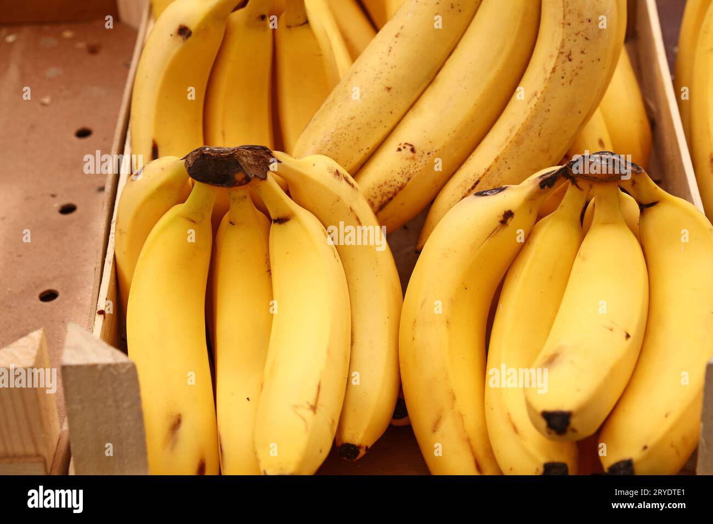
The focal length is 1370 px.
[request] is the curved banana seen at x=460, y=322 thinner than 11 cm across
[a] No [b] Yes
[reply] b
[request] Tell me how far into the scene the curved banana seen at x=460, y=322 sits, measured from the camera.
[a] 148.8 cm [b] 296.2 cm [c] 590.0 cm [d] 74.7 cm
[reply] d
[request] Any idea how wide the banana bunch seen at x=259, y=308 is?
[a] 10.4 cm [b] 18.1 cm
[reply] b
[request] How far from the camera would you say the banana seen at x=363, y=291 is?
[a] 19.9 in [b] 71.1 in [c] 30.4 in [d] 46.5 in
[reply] c
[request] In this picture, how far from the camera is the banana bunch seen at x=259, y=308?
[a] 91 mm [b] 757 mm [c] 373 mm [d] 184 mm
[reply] b
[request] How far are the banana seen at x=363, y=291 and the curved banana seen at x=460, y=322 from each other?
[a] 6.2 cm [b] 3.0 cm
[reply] a
